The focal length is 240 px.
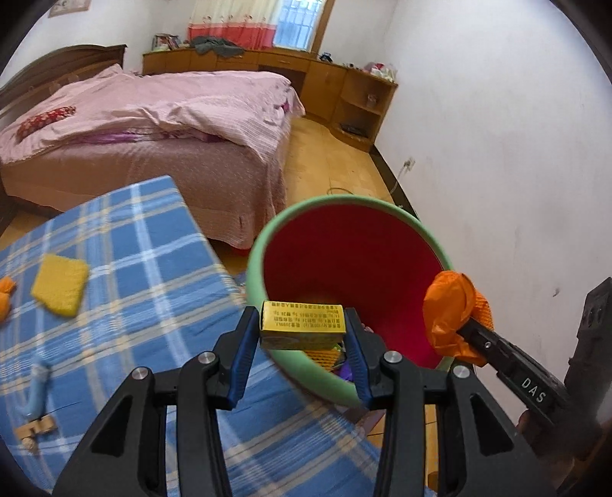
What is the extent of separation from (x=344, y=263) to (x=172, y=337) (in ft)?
0.88

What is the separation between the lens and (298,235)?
0.28 meters

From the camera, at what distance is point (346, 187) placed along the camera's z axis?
61.51 inches

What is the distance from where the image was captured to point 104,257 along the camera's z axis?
7.18 inches

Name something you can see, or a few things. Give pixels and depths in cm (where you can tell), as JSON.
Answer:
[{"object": "pale blue tube", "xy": [37, 390]}, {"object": "pink-covered bed", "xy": [153, 111], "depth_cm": 55.1}, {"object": "crumpled orange glove", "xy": [450, 306], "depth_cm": 13.5}, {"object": "yellow sponge", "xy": [59, 285]}, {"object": "blue plaid cloth", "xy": [145, 268], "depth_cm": 19.2}, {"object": "small yellow box", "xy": [302, 319], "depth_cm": 10.7}]

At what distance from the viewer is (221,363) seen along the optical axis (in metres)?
0.07

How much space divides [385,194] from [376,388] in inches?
68.99

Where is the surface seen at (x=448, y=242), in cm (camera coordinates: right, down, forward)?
(71.6, -5.0, 100.4)

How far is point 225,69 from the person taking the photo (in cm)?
207.6

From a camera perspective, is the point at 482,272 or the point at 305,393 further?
the point at 482,272

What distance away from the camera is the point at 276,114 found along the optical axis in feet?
2.72

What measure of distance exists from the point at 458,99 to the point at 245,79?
135.4cm

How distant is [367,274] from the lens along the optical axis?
1.198 feet

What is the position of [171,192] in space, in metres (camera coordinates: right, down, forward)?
(-0.178, -0.082, 0.275)

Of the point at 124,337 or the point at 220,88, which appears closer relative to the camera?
the point at 124,337

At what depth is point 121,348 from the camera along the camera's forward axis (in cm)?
13.5

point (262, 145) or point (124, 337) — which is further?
point (262, 145)

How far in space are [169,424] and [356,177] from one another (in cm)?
181.5
